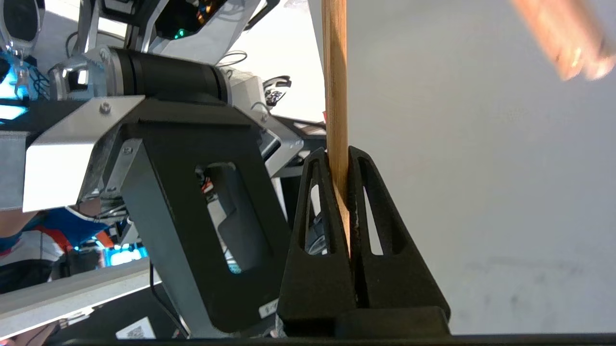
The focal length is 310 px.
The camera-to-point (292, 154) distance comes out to 54.9cm.
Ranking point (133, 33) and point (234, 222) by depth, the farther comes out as point (133, 33).
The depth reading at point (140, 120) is 35.6cm.
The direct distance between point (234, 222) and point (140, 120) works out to 17.0cm.
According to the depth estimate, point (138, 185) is 38.1cm from the camera.
